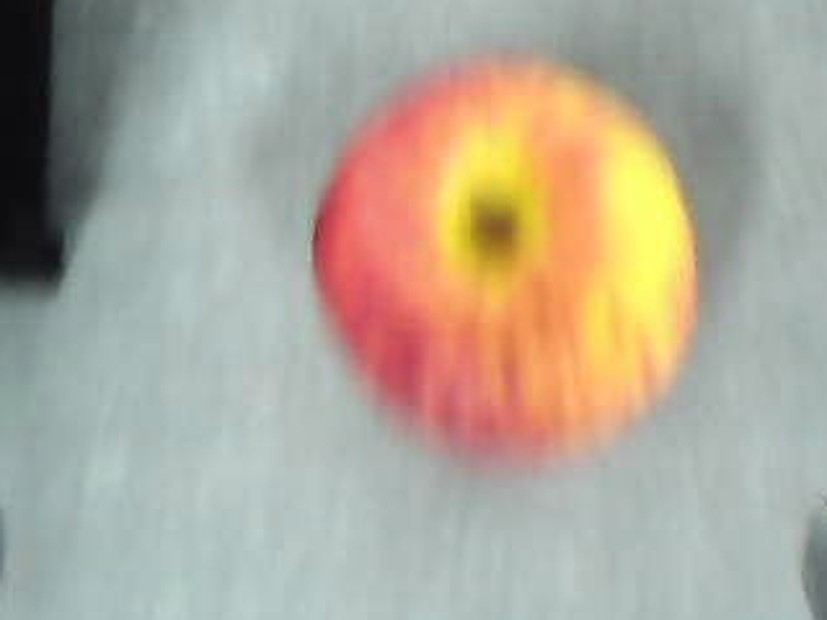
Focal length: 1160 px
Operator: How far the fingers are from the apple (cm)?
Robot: 9.1 centimeters
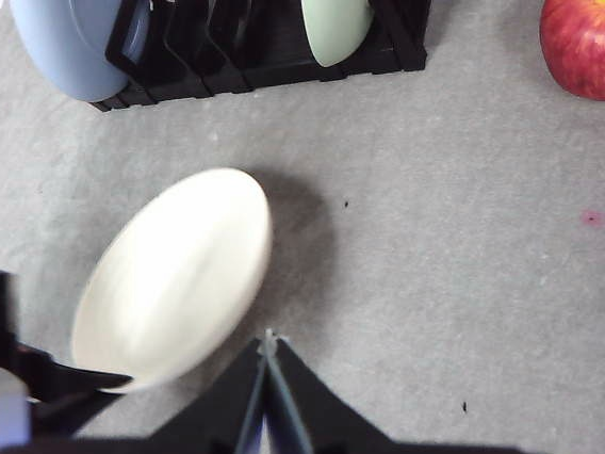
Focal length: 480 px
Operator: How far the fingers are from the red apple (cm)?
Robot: 25.9 centimeters
